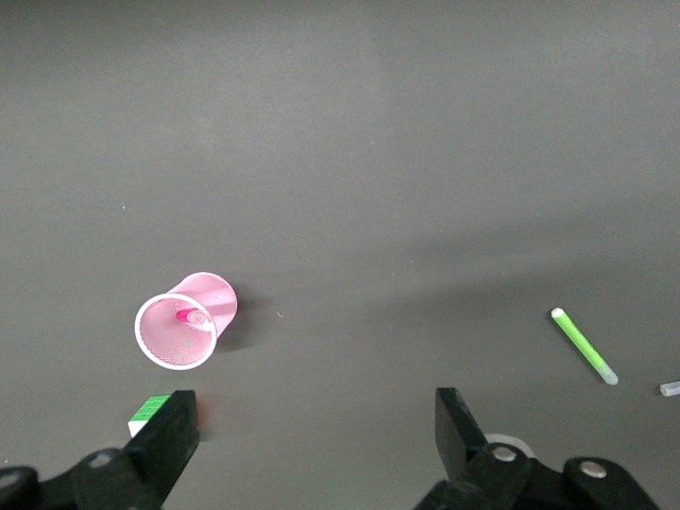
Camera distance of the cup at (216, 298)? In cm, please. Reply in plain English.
49.2 centimeters or so.
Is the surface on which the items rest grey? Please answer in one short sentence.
Yes, the surface is grey.
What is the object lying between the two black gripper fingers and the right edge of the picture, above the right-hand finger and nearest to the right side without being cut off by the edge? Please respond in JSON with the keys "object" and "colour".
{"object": "marker", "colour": "green"}
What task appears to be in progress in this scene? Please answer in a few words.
Placing markers into a cup.
